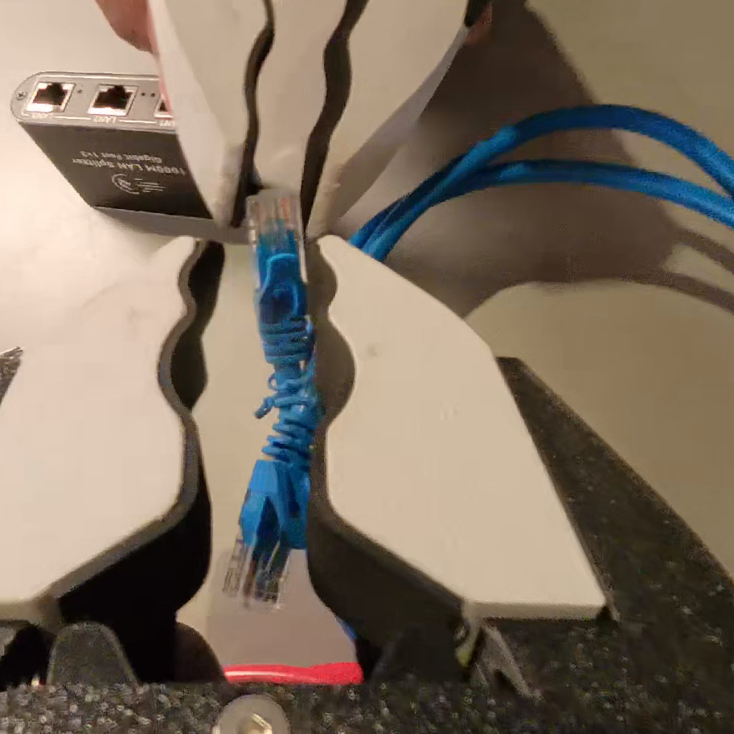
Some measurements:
What is the depth value of point <625, 457>? No need to be exact.

19 centimeters

At what distance from the camera does point <111, 397> appear? No need to be exact.

8 centimeters

what depth is point <92, 607> at
No need to be exact.

7 centimeters

Which of the two, point <563, 583> or point <674, 247>, is further from the camera?

point <674, 247>

I want to know how far point <283, 674> is from the camera. No need to be exact.

18 centimeters

depth from camera for point <387, 69>
No need to be exact.

13 centimeters

